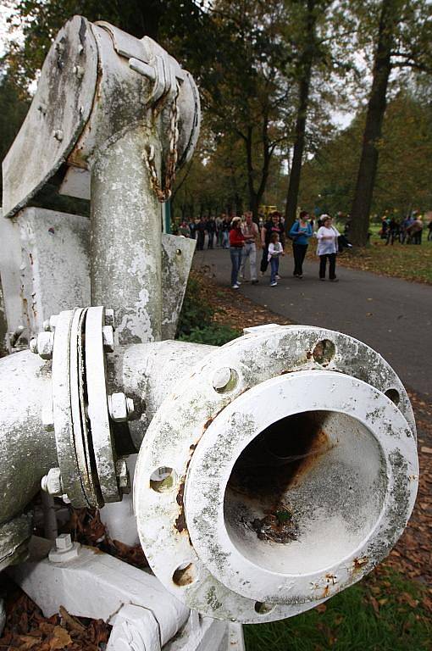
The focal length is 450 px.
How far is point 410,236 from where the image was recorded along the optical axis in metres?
22.6

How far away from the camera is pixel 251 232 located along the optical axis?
9.58 meters

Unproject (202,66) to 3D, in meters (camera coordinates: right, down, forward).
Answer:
(-0.21, -3.94, 6.90)

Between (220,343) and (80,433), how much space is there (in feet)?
12.0

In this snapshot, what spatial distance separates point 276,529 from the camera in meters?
1.17

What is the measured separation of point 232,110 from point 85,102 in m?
13.4

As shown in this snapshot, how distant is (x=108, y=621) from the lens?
1.38 meters

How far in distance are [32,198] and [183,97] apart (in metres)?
0.82

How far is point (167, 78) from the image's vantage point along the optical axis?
187 centimetres

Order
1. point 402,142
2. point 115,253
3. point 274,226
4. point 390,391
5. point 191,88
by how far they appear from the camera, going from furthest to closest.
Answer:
point 402,142 > point 274,226 > point 191,88 > point 115,253 > point 390,391

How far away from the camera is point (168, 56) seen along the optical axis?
6.61ft

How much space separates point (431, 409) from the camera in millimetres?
4316

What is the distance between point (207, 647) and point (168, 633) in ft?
0.71

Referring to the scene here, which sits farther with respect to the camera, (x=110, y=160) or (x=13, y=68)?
(x=13, y=68)

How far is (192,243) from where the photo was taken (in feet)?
7.54

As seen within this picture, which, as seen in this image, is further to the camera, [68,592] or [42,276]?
[42,276]

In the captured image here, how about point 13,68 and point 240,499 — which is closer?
point 240,499

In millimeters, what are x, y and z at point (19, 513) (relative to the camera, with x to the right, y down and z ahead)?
(-566, 541, 1307)

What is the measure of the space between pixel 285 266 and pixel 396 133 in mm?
12185

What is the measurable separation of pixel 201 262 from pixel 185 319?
10.7m

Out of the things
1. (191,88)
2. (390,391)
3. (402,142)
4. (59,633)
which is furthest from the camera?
(402,142)

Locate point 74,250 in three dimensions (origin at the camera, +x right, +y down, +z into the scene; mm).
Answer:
(-617, -326, 1971)

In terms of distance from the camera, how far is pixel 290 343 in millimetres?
1004
